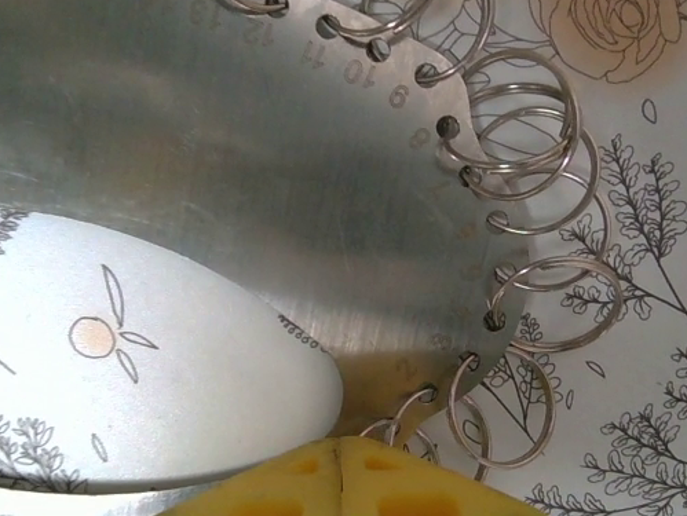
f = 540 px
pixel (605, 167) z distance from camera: 10.3 cm
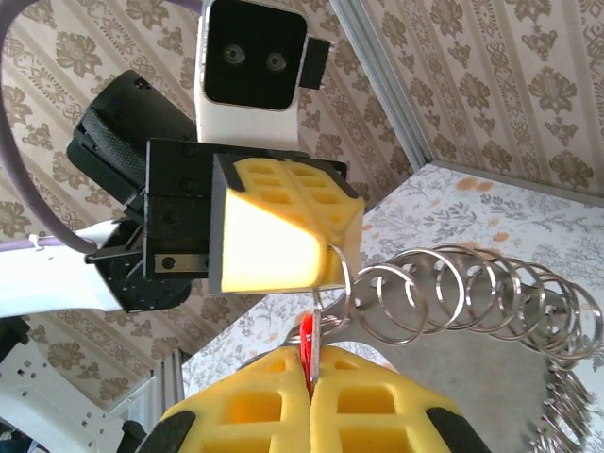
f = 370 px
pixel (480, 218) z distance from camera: 62.4 cm
